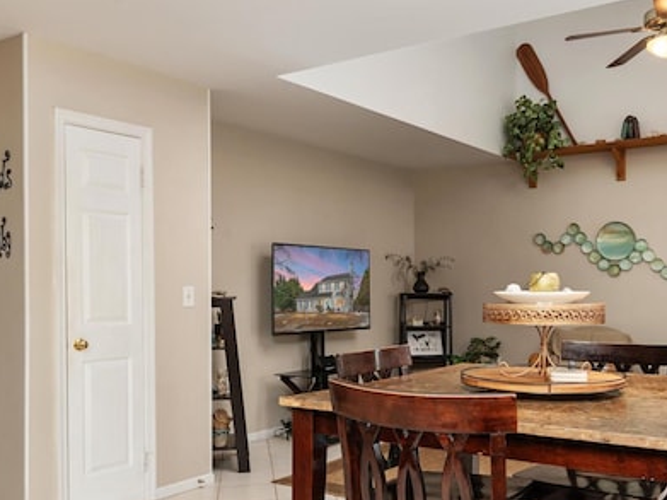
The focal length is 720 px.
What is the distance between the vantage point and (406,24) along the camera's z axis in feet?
11.2

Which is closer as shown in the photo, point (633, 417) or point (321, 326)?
point (633, 417)

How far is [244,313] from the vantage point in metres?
5.53

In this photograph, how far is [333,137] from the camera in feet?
18.9

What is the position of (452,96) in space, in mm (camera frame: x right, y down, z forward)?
(951, -1210, 5754)

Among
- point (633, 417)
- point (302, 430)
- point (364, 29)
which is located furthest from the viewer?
point (364, 29)

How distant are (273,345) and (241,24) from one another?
2959 mm

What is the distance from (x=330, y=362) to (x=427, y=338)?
1.48 meters

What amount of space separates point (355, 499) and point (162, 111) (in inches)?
120

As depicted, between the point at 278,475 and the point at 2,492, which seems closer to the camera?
the point at 2,492

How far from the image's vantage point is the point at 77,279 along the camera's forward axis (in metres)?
3.67

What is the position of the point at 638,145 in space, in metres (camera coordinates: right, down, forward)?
(2.56, -0.87, 5.97)

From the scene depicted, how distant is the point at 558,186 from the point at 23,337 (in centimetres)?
477

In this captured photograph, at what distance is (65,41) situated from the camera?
3634 millimetres

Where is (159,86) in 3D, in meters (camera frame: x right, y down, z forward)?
(-0.96, -0.90, 4.12)

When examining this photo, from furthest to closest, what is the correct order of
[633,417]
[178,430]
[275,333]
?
[275,333] > [178,430] > [633,417]

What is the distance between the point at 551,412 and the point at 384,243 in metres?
5.41

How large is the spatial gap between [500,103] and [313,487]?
5.32 meters

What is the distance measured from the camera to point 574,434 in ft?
4.70

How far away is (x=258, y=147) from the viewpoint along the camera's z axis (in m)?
5.72

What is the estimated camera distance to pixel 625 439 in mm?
1375

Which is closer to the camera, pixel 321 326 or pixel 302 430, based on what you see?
pixel 302 430

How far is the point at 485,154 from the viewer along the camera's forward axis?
6405 millimetres
